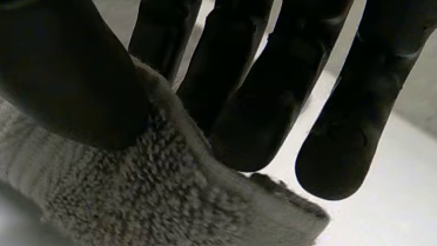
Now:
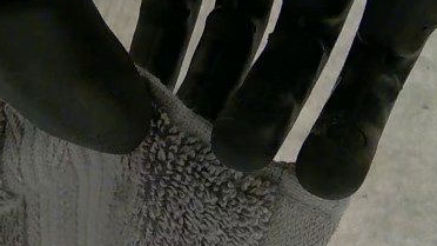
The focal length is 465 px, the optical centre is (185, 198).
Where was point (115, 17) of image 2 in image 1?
out of view
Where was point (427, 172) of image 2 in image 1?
out of view
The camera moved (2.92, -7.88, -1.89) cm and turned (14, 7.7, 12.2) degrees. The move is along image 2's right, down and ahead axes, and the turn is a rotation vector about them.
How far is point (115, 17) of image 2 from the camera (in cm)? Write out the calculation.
Match in image 1: out of view, so can't triangulate
Depth: about 67.1 cm
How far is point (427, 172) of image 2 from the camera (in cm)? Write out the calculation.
Match in image 1: out of view, so can't triangulate
Depth: about 61.6 cm
